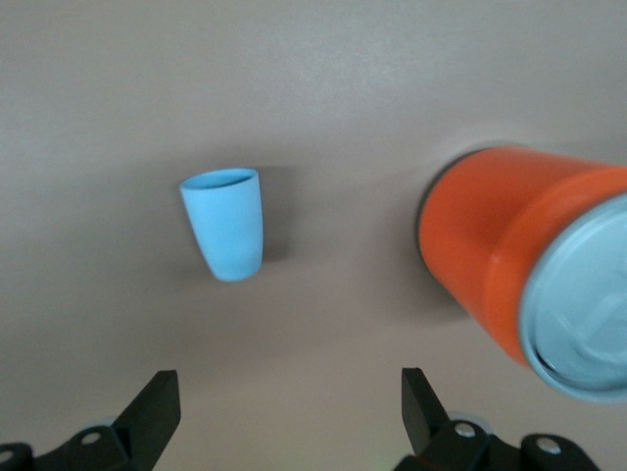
For pointing at the cup, the required shift in the wrist image is up.
Laterally, the grey lid lies away from the gripper tips by 7.9 inches right.
Moving straight along its axis, the tool tip reaches the level of the cup after 8.3 inches.
